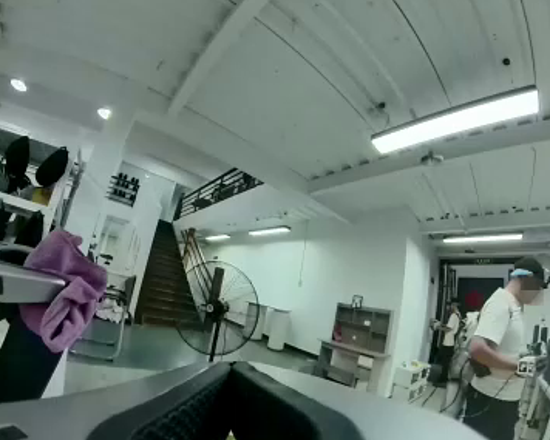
camera range to the spot at 221,51 (feet) = 4.8
the spot at 343,162–the spot at 277,88 distance (feet) = 4.2
the spot at 277,88/the spot at 351,235 farther from lens = spot at 351,235
the spot at 268,192 depth estimate (feet) = 13.1
camera-nearest of the spot at 351,85 and the spot at 343,162 = spot at 351,85
depth reading for the spot at 342,181 (feet) = 9.6
